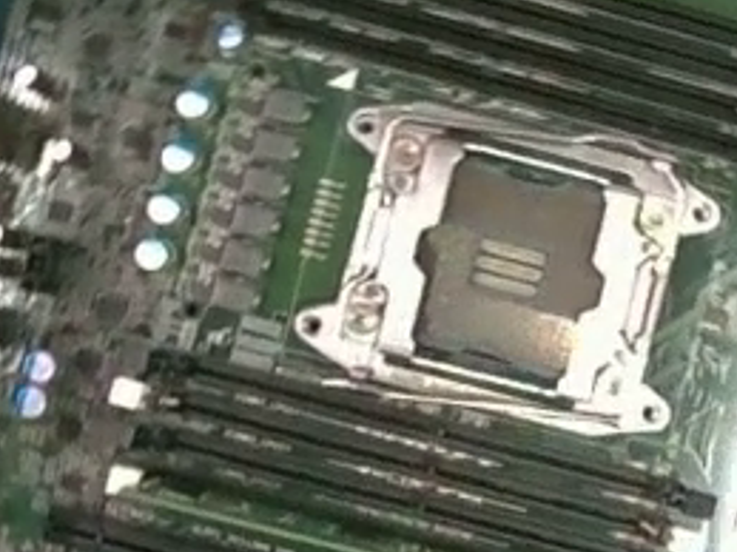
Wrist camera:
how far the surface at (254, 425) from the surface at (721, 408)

13 centimeters.

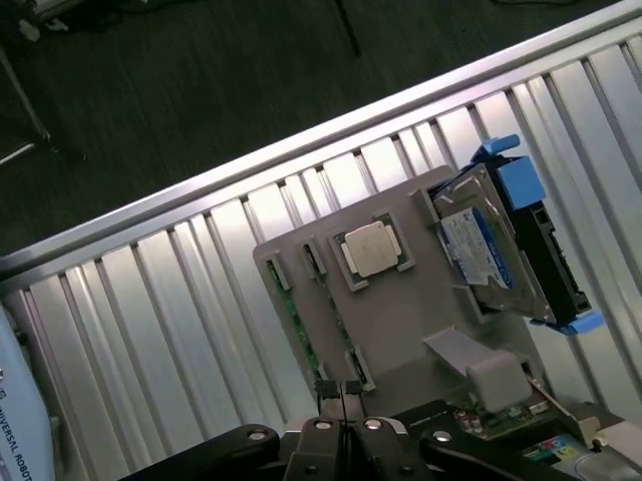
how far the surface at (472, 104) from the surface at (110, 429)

48 centimeters.

